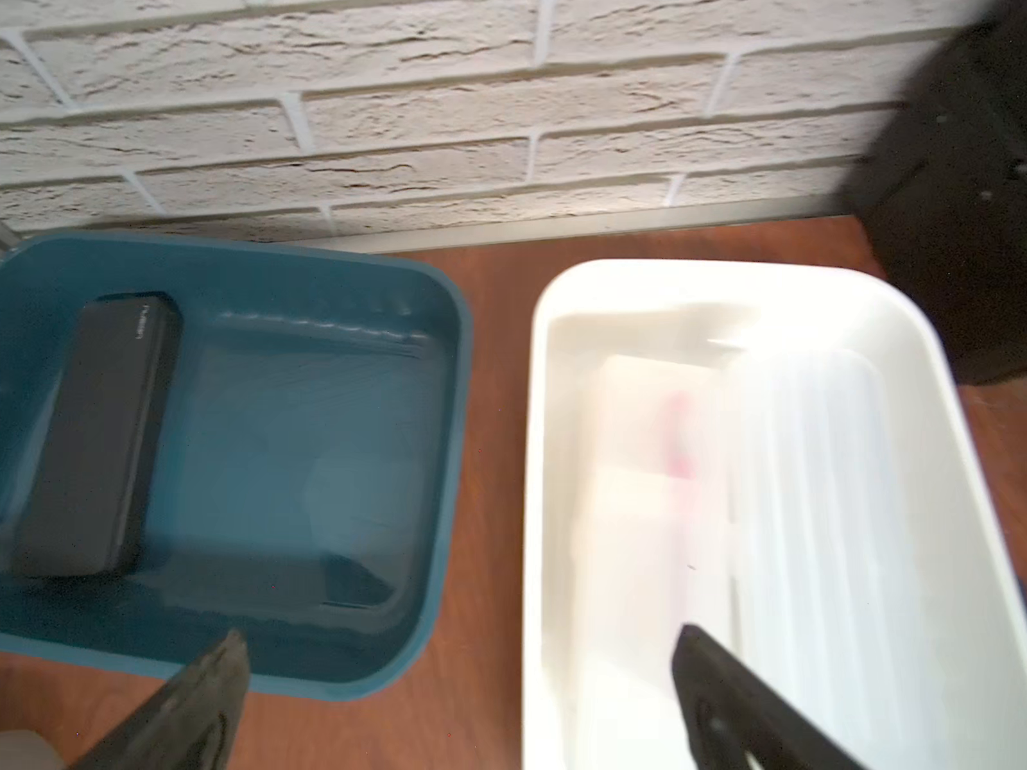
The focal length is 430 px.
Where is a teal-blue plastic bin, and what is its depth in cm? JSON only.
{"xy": [325, 414], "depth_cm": 33.7}
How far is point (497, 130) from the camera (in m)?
0.333
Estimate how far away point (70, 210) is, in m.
0.369
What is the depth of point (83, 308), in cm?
34.3
